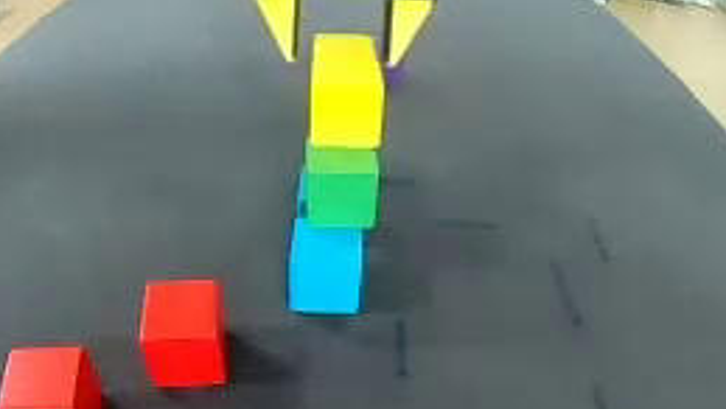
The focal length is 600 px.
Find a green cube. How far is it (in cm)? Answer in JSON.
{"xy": [337, 172], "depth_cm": 24.1}
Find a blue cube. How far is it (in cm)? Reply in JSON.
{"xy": [323, 250], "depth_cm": 24.8}
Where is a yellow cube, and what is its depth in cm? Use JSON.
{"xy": [348, 74], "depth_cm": 24.4}
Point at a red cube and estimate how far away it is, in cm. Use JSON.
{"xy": [180, 312], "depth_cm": 21.4}
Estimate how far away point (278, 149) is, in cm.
36.3
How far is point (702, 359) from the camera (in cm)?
24.9
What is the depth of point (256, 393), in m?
0.224
